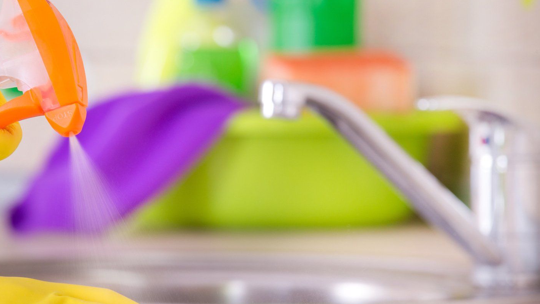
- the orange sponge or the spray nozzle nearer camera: spray nozzle
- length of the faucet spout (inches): 8.0
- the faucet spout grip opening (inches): 0.8
